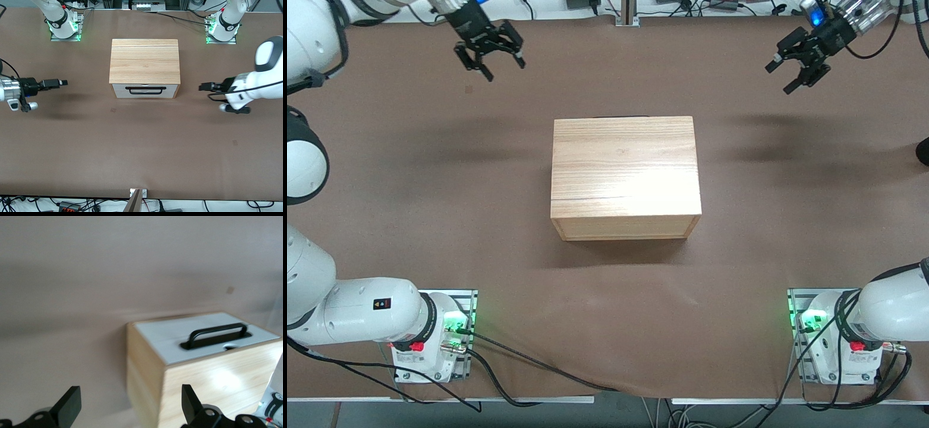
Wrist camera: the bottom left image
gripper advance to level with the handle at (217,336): 9 inches
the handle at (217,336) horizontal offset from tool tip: 7 inches to the right
